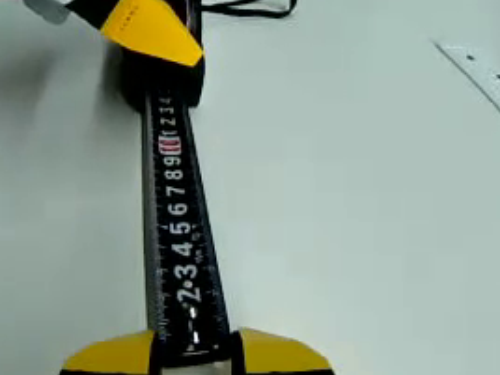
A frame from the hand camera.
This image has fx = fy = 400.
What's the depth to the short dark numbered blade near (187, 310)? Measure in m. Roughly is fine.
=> 0.12 metres
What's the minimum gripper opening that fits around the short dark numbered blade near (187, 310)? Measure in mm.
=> 24 millimetres
